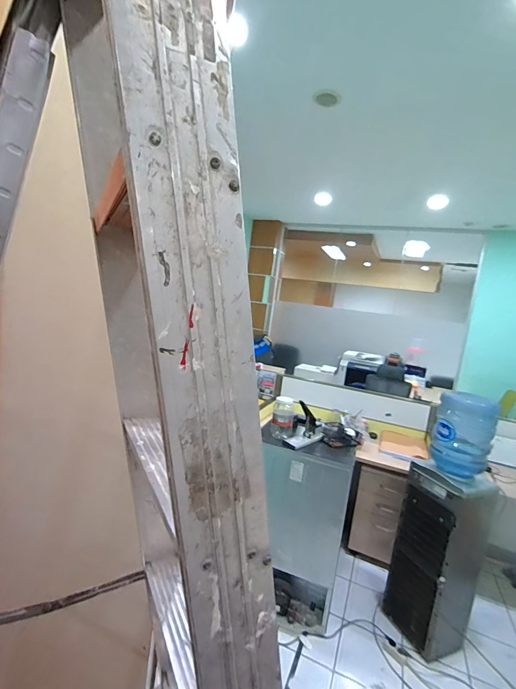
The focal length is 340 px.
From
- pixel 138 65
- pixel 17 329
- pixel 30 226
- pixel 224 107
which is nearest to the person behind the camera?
pixel 138 65

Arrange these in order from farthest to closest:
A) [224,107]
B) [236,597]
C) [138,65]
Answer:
[236,597], [224,107], [138,65]

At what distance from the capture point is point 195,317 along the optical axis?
23.6 cm

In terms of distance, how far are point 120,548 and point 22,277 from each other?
0.84m

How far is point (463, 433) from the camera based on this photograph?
66.48 inches

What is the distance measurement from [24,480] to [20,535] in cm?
14.8

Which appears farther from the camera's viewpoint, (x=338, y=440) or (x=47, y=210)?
(x=338, y=440)

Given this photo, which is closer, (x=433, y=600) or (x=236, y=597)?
(x=236, y=597)

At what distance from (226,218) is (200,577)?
0.27 metres

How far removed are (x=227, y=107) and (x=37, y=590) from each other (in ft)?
4.08

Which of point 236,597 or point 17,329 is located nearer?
point 236,597

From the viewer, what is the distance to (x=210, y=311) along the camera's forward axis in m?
0.24

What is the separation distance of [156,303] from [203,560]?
196 millimetres

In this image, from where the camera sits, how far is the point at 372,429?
8.933ft

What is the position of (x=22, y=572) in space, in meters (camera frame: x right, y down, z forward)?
(-0.656, 0.633, 0.954)

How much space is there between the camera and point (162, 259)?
0.725 ft

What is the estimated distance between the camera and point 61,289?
1.04m

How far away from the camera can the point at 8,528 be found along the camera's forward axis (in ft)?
3.21

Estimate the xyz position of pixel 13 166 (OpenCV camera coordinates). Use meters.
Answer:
(-0.283, -0.205, 0.397)

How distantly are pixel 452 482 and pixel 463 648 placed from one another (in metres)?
0.97

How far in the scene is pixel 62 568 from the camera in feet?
3.17

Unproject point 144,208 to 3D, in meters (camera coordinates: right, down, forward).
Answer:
(-0.070, -0.084, 0.212)

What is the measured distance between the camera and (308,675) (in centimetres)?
158.9
